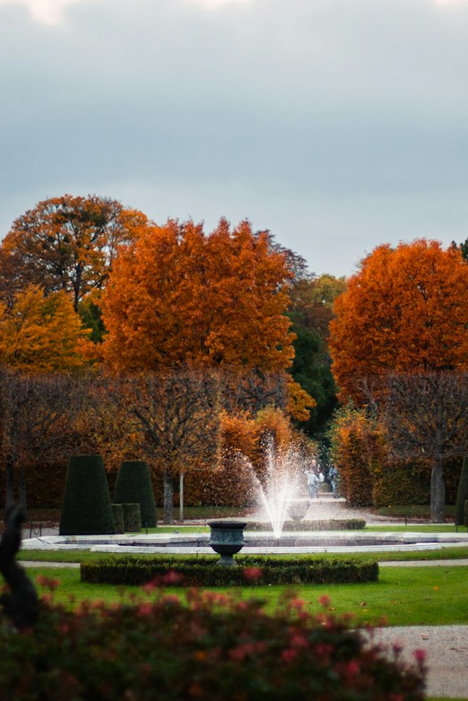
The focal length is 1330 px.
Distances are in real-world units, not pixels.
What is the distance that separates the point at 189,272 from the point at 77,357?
6141 millimetres

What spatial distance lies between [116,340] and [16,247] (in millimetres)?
16424

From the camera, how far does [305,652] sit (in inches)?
263

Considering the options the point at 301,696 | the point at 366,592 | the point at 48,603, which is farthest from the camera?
the point at 366,592

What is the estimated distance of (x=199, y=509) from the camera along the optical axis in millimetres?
44625

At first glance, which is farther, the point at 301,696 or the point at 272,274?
the point at 272,274

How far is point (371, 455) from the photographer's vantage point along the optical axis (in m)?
44.6

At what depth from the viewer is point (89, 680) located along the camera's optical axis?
644 cm

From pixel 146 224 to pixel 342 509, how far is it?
1612cm

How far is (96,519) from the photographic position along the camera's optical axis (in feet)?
104

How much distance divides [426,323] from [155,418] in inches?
604

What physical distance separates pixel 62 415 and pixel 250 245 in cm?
1338

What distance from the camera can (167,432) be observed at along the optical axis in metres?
39.6

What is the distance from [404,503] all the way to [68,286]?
1048 inches

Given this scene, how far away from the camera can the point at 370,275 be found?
5216 centimetres

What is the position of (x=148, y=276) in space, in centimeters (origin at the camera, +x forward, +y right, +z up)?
(5003, -322, 281)

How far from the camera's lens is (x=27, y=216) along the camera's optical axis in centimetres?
6576

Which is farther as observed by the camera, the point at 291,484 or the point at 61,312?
the point at 61,312

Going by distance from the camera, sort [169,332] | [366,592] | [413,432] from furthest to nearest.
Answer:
[169,332] → [413,432] → [366,592]

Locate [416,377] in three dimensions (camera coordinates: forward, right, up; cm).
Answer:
(4187, 575, -85)

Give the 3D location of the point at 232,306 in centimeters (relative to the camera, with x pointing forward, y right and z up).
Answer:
(4980, -6, 167)

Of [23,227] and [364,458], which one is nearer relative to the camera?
[364,458]

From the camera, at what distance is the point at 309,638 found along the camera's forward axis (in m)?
6.97
